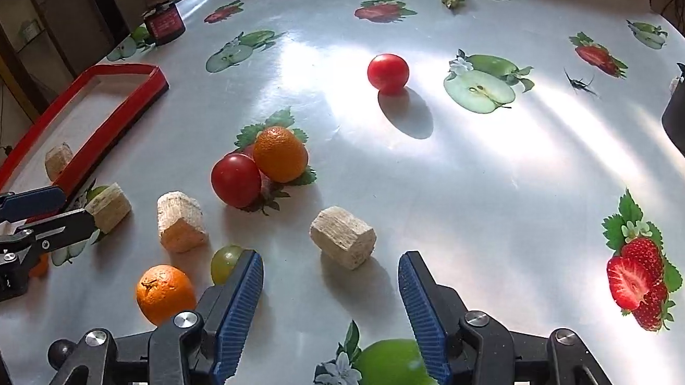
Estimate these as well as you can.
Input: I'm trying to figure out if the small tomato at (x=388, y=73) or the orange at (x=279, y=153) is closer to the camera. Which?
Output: The orange
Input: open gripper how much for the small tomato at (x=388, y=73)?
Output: 3.3 centimeters
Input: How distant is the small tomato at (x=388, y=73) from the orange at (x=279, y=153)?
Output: 10.4 centimeters
